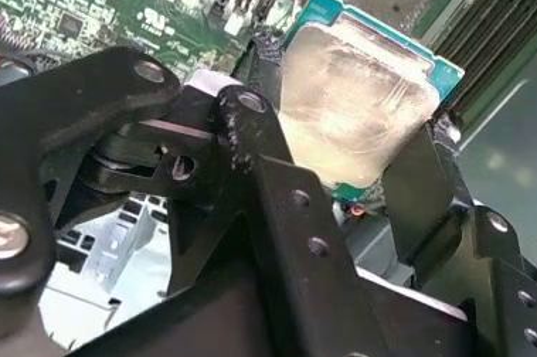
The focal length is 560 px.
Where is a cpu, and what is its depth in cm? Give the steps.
Position in the image: (359, 102)
Endpoints: (281, 61), (407, 138)
Size in the image = √((407 − 281)² + (138 − 61)²) = 148 px
True size ≈ 4.0 cm
Distance from the camera = focal length × true size / size in the image = 560 × 4.0 / 148 = 15.1 cm
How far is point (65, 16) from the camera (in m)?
0.294
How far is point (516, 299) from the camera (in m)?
0.091
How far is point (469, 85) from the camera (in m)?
0.312
